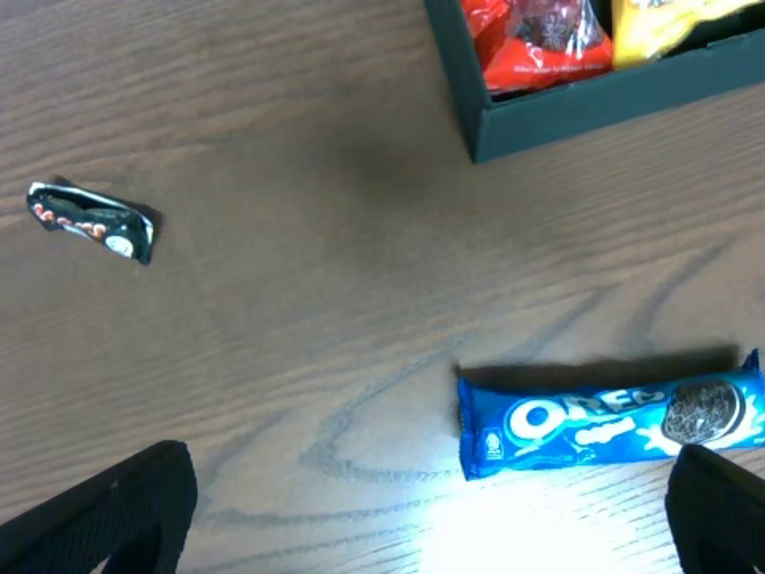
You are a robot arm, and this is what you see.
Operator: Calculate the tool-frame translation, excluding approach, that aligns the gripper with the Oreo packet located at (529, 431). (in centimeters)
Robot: 5.6 centimeters to the right / 12.0 centimeters down
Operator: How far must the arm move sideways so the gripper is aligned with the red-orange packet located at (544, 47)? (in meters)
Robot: 0.065 meters to the right
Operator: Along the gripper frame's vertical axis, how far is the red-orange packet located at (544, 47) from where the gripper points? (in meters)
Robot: 0.066 meters up
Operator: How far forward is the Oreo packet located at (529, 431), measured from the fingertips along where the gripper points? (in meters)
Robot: roughly 0.146 meters
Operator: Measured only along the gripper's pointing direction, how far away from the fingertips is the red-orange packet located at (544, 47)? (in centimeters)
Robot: roughly 24.1 centimeters
